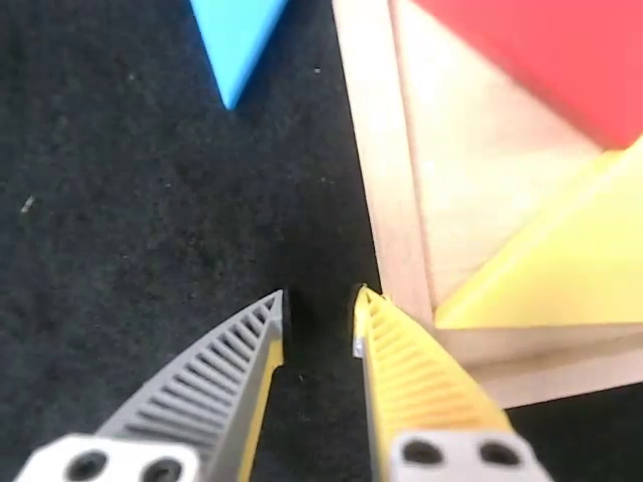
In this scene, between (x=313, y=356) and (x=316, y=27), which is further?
(x=313, y=356)

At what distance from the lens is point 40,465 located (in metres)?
0.069

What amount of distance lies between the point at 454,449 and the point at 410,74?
78 millimetres

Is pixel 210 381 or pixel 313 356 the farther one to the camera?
pixel 313 356

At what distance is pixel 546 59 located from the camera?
0.324ft

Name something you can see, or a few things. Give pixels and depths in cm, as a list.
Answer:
- light blue triangle (236, 41): 9.5 cm

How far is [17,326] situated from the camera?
118 millimetres

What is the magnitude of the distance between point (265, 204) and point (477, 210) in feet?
0.172

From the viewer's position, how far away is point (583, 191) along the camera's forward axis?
0.356 ft

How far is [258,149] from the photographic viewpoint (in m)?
0.109

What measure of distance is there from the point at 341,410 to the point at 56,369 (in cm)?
7.7

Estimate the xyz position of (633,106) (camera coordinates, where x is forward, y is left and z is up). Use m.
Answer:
(0.101, -0.071, 0.028)

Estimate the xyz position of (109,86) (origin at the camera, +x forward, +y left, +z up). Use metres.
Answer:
(0.105, 0.046, 0.034)

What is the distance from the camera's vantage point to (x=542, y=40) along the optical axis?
0.320 feet

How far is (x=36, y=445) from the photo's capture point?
0.416 feet

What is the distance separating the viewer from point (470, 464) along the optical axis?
0.071 m

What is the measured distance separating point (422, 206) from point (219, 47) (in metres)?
0.059
